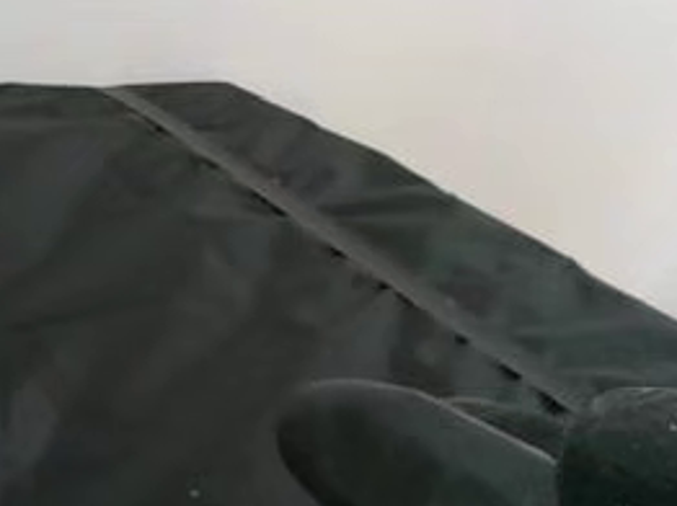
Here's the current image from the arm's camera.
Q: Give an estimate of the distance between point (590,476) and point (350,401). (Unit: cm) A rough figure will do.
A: They're about 8 cm apart.
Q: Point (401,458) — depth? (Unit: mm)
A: Approximately 161 mm.
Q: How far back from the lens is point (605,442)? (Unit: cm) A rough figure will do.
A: I'd say 10 cm.
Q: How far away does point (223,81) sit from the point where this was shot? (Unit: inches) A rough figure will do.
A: About 31 in.
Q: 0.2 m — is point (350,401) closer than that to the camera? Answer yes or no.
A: Yes.
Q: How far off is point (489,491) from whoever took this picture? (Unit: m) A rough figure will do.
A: The depth is 0.15 m.
